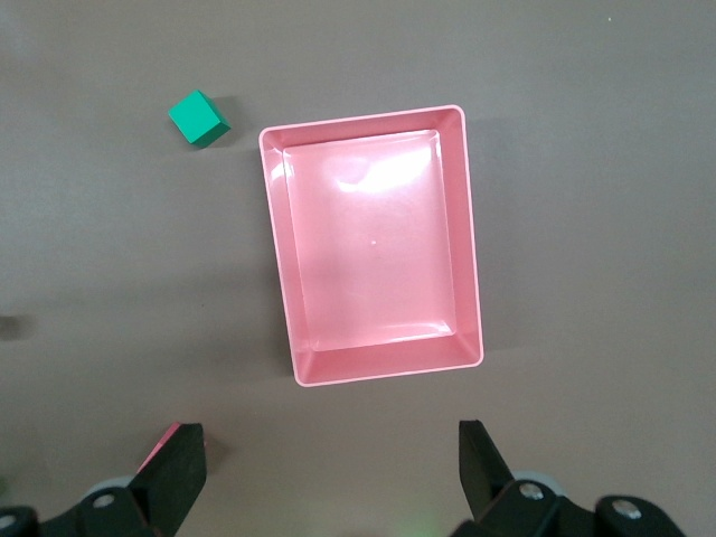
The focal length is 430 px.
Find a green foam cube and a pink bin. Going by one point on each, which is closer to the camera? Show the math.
Green foam cube: pixel (195, 114), depth ≈ 54.1 cm
Pink bin: pixel (371, 209), depth ≈ 61.2 cm
Depths: 54.1 < 61.2
Closer to the camera: green foam cube
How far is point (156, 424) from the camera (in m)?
0.66
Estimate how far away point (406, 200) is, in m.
0.61
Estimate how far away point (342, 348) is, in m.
0.64
